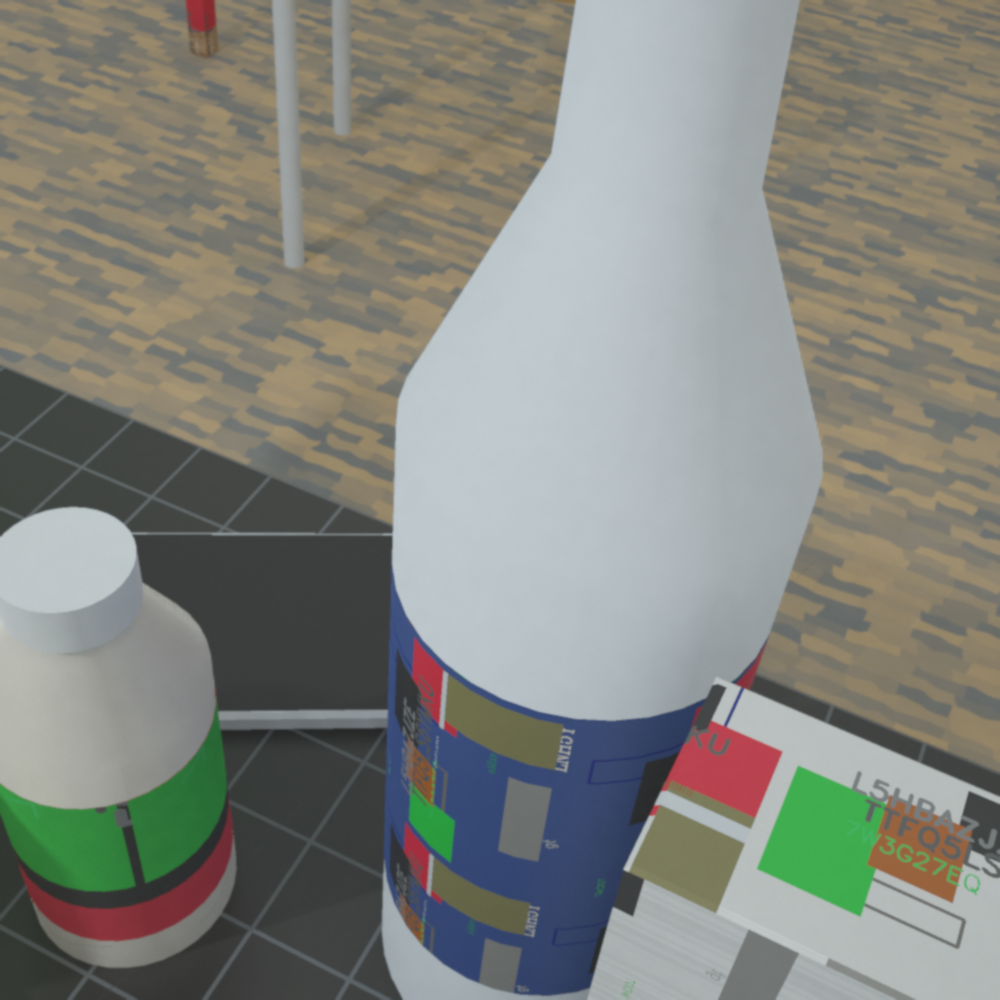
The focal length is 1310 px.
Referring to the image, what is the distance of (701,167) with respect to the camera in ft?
0.59

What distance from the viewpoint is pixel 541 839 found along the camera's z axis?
0.857ft

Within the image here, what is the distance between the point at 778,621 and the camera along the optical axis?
147.0 centimetres

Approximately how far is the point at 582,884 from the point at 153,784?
0.327 feet

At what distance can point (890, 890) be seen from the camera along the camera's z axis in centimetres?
17.9

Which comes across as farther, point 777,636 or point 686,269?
point 777,636

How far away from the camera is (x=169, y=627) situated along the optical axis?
297 mm

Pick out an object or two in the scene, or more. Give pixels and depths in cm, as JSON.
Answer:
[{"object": "bottle", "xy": [108, 746], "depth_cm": 28.4}]

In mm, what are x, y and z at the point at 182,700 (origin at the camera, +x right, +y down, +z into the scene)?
(-71, 45, 295)

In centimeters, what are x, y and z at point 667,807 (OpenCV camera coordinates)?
(2.4, 4.4, 18.6)

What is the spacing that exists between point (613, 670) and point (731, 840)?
4.5 cm

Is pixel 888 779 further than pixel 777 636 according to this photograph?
No

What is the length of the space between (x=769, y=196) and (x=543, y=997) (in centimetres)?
194.7

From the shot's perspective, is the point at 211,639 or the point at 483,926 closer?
the point at 483,926

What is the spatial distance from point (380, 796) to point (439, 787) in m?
0.13

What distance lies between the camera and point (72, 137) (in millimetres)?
2077

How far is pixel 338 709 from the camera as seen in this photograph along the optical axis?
1.318ft

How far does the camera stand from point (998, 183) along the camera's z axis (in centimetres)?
219.7
